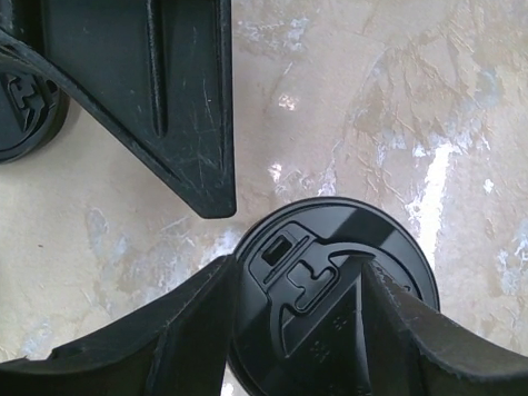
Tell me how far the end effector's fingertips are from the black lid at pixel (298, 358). 0.036 m.
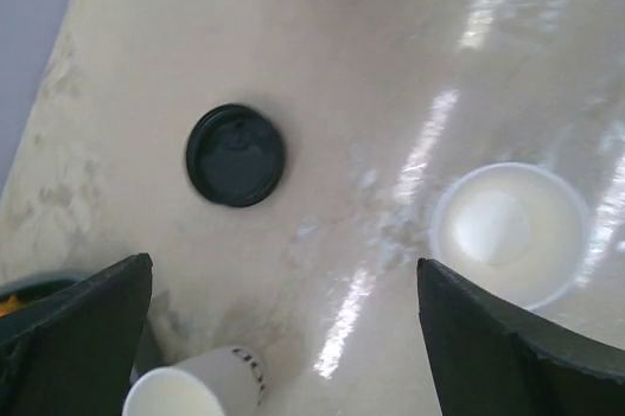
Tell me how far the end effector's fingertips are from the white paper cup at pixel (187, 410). 0.253 m.
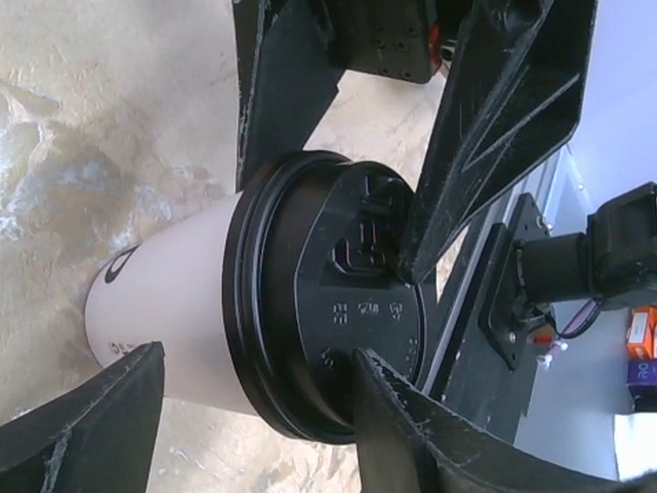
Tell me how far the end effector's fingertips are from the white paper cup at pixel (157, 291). 0.042 m.
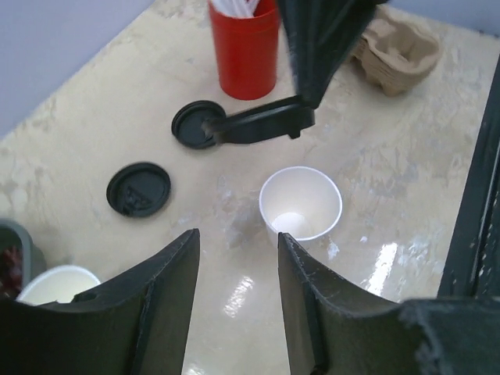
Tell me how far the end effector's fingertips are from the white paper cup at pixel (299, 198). 0.250 m.
